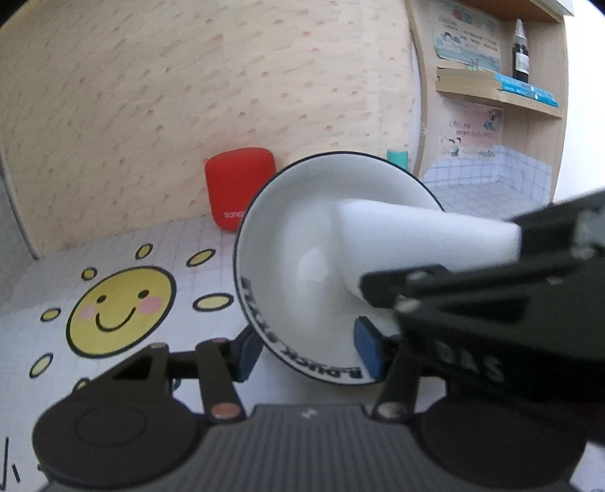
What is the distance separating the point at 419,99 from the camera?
0.360 m

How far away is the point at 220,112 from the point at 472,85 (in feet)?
1.094

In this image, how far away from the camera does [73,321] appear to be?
0.215m

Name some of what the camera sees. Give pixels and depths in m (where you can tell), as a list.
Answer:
- bowl [302, 242]: 0.165 m
- sponge [408, 242]

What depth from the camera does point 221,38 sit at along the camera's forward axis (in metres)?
0.257

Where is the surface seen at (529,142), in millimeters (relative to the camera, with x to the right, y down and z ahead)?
(392, -217, 352)

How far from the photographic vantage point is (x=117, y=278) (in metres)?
0.275

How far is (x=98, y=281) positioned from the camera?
272mm

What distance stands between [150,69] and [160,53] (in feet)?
0.079

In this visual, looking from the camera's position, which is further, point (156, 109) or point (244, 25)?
point (156, 109)

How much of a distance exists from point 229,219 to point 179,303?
0.413 ft

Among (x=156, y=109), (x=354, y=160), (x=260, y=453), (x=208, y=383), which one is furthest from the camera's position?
(x=156, y=109)

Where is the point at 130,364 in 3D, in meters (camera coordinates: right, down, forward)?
(-0.065, 0.036, 0.082)

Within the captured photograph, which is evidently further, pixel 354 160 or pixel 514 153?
pixel 514 153

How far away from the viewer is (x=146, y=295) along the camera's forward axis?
0.821 ft

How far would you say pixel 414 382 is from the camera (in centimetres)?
7.6

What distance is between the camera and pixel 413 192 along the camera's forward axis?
15.7 cm

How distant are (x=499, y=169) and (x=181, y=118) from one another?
0.564 meters
